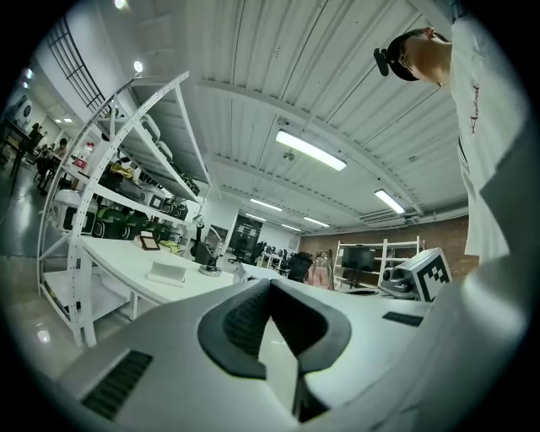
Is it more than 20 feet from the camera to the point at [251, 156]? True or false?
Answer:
False.
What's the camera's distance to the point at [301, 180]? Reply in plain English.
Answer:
10.4 feet from the camera.
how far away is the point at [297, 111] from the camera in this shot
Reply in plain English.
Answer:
The camera is 4.6 feet from the point at [297, 111].
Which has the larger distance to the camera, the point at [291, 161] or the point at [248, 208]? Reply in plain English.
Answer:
The point at [248, 208], by depth.
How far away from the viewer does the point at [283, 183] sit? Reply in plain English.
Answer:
Depth: 11.0 feet.
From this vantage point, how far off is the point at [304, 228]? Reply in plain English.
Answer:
I'd say 15.8 feet.
